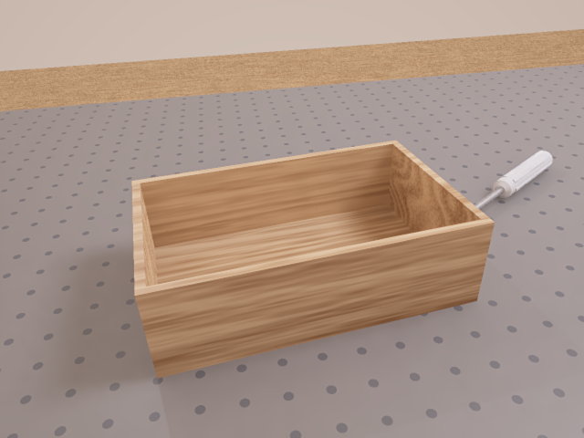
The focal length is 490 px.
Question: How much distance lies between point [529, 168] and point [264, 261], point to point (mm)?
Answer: approx. 221 millimetres

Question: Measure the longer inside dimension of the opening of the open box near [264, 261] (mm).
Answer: approx. 166 millimetres

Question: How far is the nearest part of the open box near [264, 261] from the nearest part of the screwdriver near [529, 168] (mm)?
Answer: approx. 9 millimetres

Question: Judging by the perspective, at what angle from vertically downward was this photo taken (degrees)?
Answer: approx. 58°

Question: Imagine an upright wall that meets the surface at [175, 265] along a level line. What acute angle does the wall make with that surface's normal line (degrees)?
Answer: approx. 0°

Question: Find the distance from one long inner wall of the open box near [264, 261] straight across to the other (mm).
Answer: approx. 100 millimetres

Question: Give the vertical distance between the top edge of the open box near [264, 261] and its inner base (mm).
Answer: approx. 48 millimetres

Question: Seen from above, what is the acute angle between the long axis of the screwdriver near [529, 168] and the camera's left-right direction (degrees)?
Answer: approx. 43°

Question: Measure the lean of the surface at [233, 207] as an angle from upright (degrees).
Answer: approx. 0°

